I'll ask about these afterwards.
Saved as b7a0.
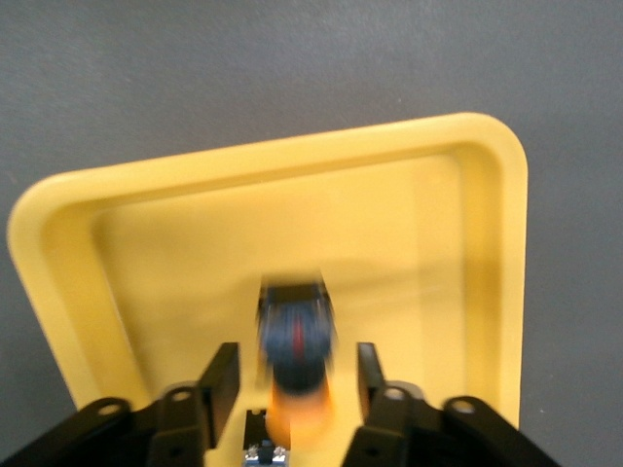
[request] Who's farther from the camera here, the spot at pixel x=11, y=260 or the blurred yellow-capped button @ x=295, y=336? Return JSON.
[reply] {"answer": "spot at pixel x=11, y=260"}
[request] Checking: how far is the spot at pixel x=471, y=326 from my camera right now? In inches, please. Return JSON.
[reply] {"answer_in": 10}
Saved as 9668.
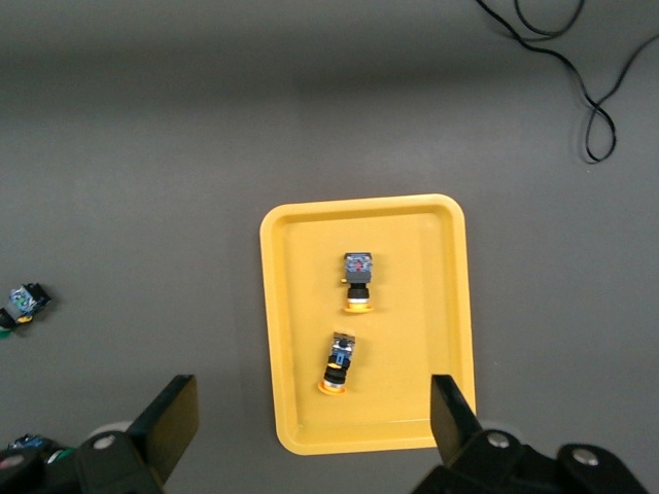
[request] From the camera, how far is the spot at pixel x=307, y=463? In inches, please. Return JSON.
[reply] {"answer_in": 22}
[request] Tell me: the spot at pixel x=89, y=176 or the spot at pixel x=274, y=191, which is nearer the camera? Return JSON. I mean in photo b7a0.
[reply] {"answer": "spot at pixel x=89, y=176"}
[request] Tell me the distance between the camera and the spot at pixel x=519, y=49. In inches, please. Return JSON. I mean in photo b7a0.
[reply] {"answer_in": 8}
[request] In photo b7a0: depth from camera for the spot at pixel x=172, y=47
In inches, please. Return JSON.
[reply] {"answer_in": 8}
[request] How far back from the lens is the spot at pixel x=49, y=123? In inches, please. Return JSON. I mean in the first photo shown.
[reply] {"answer_in": 8}
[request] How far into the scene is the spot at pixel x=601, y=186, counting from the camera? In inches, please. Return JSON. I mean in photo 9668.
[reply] {"answer_in": 21}
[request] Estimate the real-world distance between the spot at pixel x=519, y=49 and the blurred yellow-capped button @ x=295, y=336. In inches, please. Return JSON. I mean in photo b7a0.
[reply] {"answer_in": 8}
